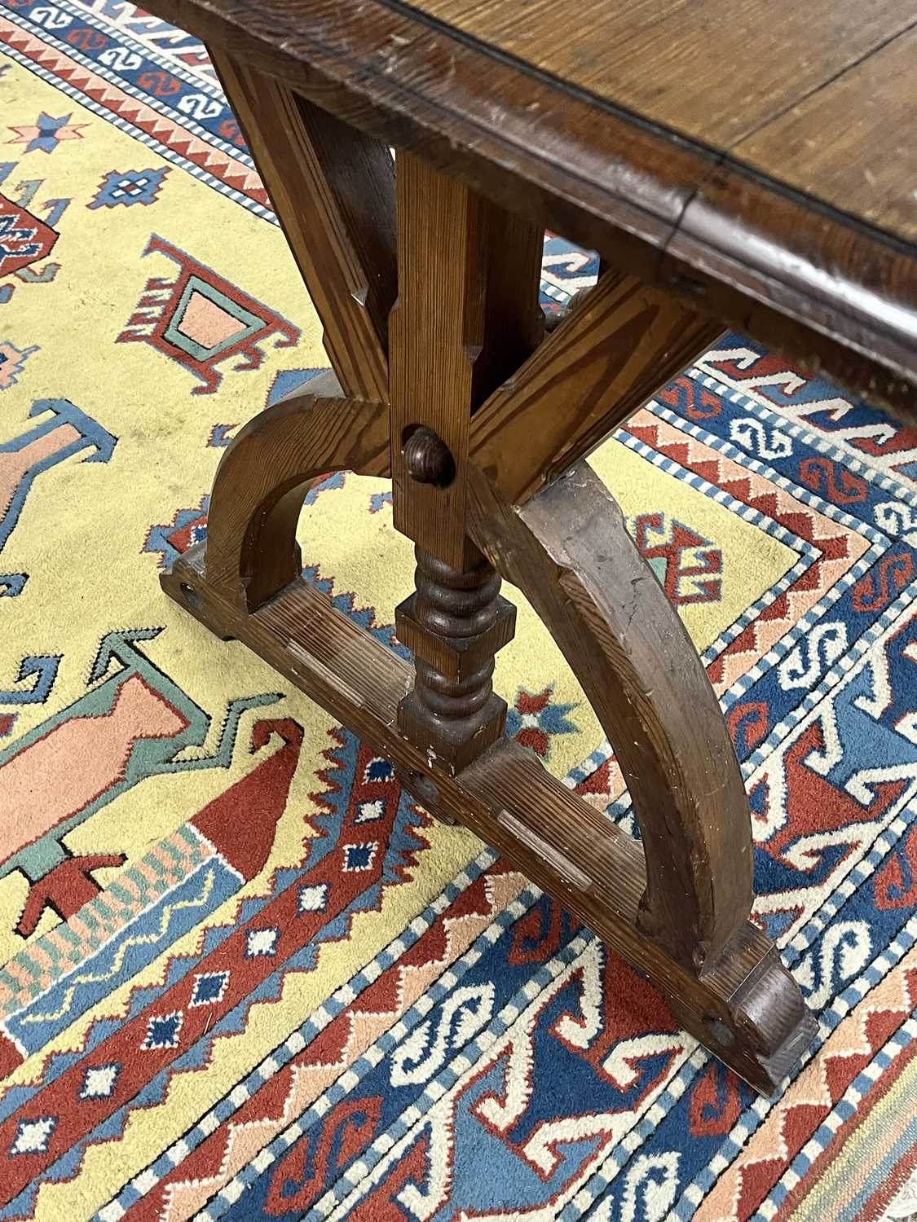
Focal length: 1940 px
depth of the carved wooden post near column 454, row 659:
1.59 meters
